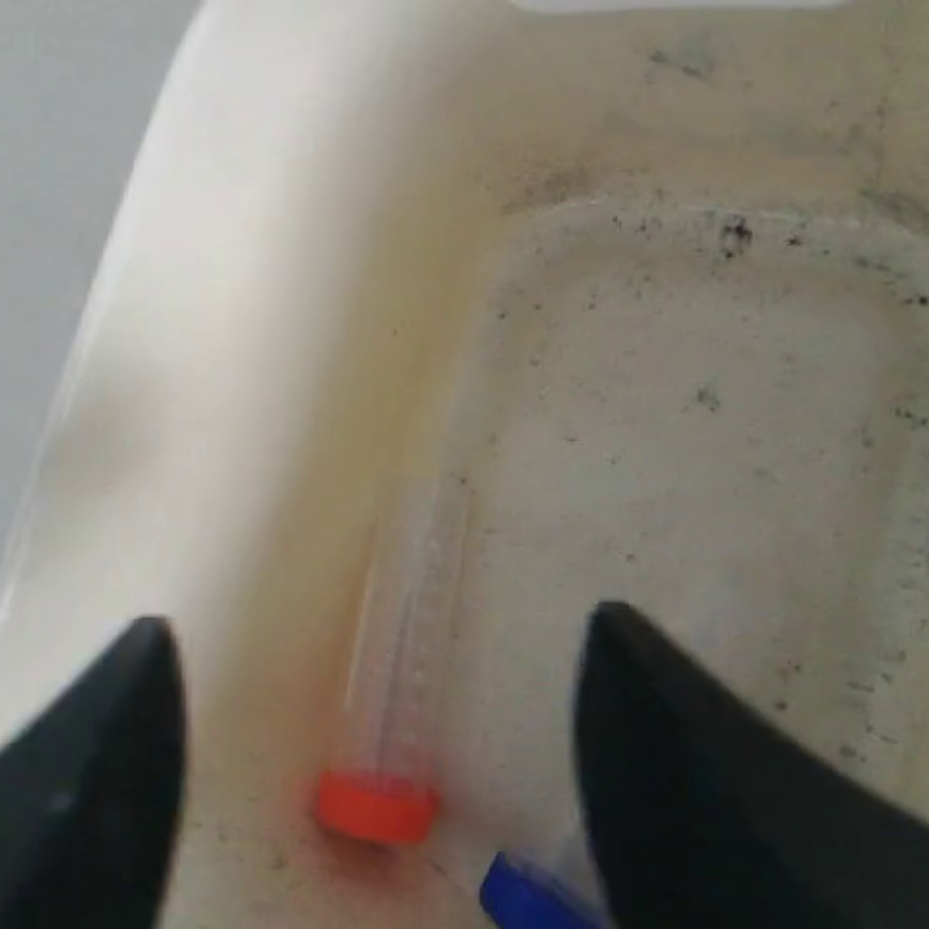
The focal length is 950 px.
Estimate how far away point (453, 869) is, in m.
0.285
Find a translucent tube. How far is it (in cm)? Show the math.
Pixel: (378, 794)
Opposite edges: (373, 840), (410, 476)
Size in the image = √((410 - 373)² + (840 - 476)²) = 366 px
Physical size ≈ 11.2 cm
Distance from the camera = focal length × physical size / size in the image = 950 × 11.2 / 366 = 29.1 cm
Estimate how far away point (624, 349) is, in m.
0.292
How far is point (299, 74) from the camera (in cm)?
22.9
